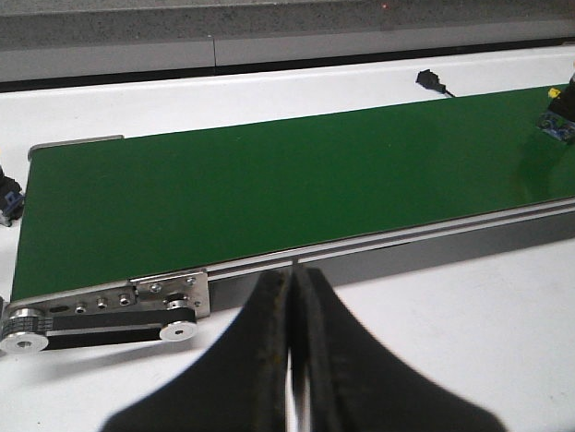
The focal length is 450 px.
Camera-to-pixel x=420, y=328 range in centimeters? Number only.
38.1
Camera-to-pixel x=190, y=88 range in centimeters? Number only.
56.8
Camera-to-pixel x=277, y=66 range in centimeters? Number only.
60.5
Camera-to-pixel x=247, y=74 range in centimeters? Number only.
59.4
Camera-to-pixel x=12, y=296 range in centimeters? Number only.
30.4
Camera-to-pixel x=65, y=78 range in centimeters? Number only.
55.5
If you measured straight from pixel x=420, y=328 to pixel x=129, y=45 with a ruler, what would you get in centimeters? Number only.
44.7
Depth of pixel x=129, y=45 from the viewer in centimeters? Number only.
53.4
